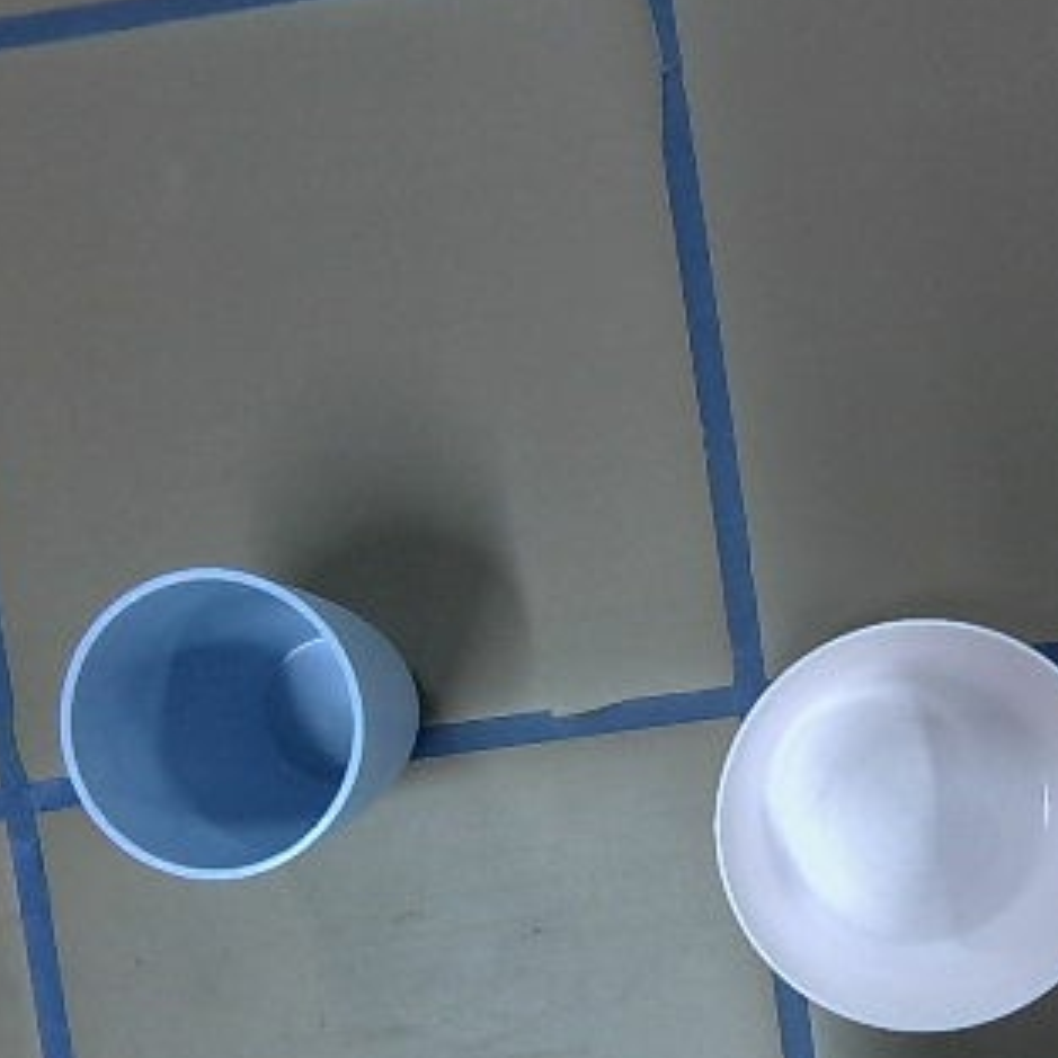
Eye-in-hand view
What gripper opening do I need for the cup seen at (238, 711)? Approximately 8.4 cm
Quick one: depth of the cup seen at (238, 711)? Approximately 48.9 cm
